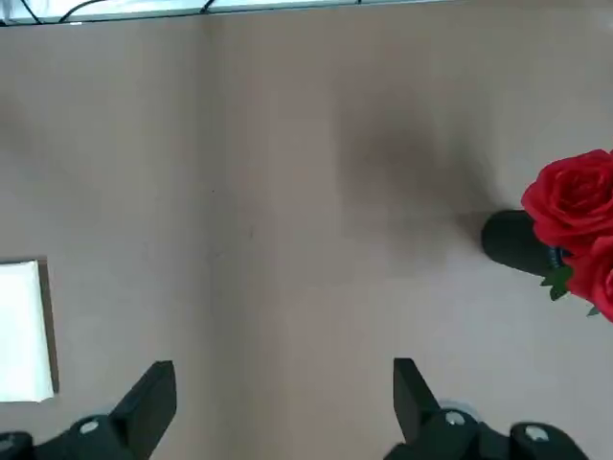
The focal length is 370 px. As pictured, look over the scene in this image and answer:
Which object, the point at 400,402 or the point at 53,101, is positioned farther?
the point at 53,101

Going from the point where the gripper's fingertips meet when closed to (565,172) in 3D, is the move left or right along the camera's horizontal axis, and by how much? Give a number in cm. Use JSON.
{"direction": "right", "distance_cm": 24.0}

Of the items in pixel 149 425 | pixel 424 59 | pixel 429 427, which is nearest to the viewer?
pixel 429 427

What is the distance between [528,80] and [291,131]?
42.1 centimetres

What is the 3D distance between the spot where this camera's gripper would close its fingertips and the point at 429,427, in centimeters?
7.3

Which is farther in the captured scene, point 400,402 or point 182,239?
point 182,239

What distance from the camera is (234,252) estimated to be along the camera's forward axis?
2.160 feet

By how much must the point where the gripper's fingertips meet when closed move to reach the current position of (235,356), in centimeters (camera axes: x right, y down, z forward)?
(-12.3, 17.2, 51.4)

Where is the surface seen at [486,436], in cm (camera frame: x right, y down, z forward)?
(4.6, 5.3, 9.4)

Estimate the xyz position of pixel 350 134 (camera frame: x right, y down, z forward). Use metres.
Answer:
(0.074, -0.169, 0.646)

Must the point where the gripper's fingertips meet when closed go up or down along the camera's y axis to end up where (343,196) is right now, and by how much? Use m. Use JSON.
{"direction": "up", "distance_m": 0.116}

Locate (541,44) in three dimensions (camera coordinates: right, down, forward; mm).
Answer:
(404, -323, 635)

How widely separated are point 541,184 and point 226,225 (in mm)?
477

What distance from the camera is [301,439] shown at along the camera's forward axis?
26.73 inches

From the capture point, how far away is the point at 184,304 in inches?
26.13

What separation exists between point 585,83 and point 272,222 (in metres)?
0.596

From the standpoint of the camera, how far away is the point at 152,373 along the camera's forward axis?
136 millimetres

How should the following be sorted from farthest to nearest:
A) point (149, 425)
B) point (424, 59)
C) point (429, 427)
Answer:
point (424, 59) > point (149, 425) > point (429, 427)

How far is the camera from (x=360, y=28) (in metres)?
0.635

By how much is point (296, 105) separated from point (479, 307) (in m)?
0.483

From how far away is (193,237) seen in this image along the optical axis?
657mm

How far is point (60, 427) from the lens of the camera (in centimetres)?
67.9

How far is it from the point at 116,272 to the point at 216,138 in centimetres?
30.0

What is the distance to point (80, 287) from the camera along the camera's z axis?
66.3 centimetres

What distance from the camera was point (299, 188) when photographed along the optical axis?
2.137 feet

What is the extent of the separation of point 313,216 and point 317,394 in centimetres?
32.5
